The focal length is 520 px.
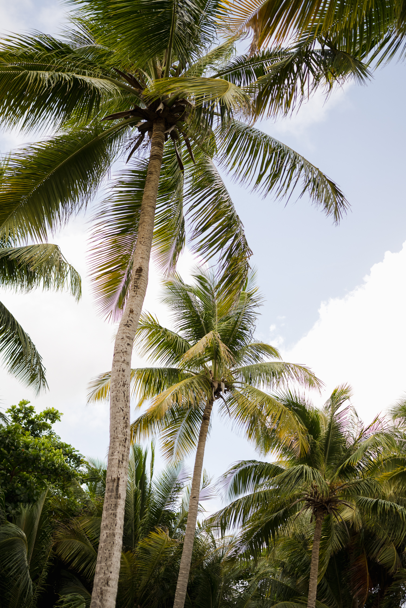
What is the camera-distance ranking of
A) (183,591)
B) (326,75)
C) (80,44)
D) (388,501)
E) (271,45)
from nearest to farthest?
1. (271,45)
2. (326,75)
3. (80,44)
4. (183,591)
5. (388,501)

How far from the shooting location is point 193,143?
8523 mm

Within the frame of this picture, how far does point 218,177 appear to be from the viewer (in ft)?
26.2

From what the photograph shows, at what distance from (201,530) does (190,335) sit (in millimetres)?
5630

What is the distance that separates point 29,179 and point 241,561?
11381 millimetres

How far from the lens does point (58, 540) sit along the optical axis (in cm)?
1273

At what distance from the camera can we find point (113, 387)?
5.38 metres

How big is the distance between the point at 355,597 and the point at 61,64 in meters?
16.1

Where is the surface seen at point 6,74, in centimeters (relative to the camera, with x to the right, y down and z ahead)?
(-229, -267, 600)

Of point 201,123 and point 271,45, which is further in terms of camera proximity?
point 201,123

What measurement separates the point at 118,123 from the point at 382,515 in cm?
1123

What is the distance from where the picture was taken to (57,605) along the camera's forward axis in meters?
9.87

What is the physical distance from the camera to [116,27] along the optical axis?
5949mm

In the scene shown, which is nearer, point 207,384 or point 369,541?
point 207,384

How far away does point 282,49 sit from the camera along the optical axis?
727cm

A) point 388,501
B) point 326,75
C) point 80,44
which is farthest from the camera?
point 388,501

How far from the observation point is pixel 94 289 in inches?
322

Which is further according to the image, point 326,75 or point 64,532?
point 64,532

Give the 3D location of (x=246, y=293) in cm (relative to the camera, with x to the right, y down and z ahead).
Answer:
(115, -29, 1362)

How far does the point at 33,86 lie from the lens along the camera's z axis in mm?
6344

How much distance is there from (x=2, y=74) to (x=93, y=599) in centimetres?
562

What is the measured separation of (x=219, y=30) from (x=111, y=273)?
3.79 metres

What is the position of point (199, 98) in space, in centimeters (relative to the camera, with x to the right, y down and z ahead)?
(-4, -239, 600)
